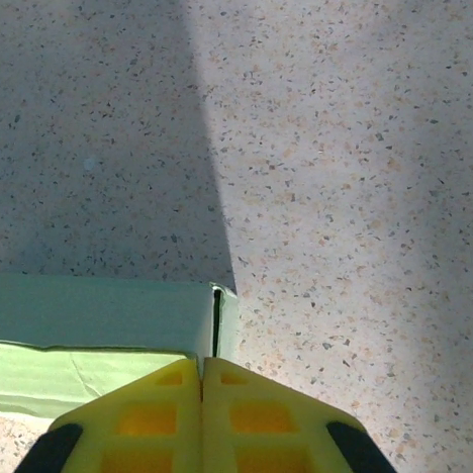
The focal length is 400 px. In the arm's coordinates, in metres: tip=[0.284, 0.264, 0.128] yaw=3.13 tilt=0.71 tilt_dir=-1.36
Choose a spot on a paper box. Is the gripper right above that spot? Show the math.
Paper box: pixel (9, 361)
Spot straight below the gripper: (244, 351)
Error right in the image ≈ -0.059 m
Error up in the image ≈ 0.003 m
Image right, in the arm's axes = (cos(yaw), sin(yaw)) = (cos(3.13), sin(3.13)) = (-1.000, 0.012)
Image up, in the arm's axes = (-sin(yaw), cos(yaw)) = (-0.012, -1.000)
Move = error right × image right + error up × image up = -0.059 × (-1.000, 0.012) + 0.003 × (-0.012, -1.000) = (0.059, -0.004) m
New position = tip + move = (0.284, 0.264) + (0.059, -0.004) = (0.343, 0.260) m
Distance to move = √(0.059² + (-0.004)²) = 0.059 m
Lined up (within 0.02 m)? 0.059 ≥ 0.02, so no
